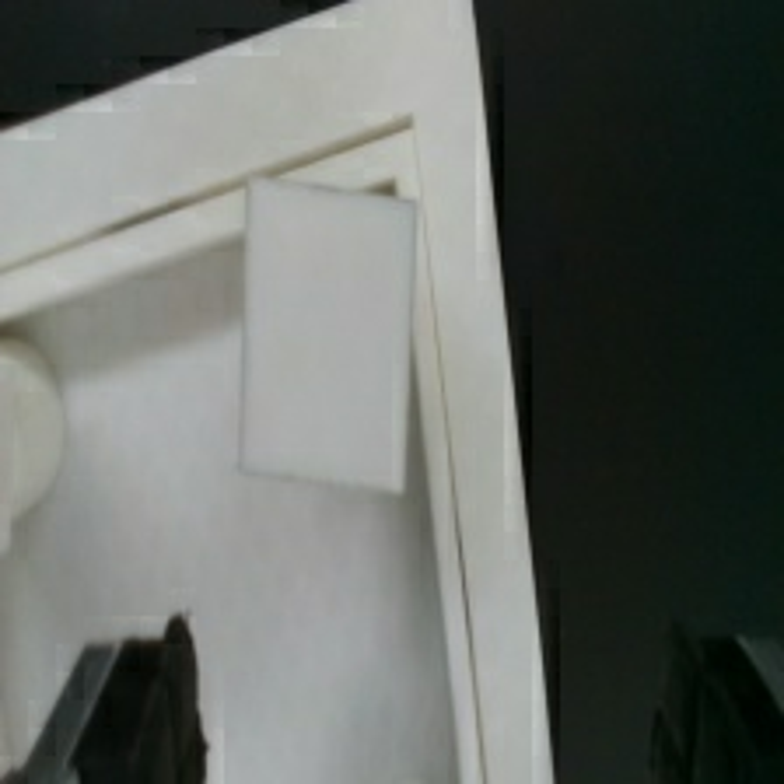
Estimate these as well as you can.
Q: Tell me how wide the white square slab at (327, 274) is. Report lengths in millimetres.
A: 30 millimetres
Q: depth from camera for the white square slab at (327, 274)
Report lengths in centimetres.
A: 10.1 centimetres
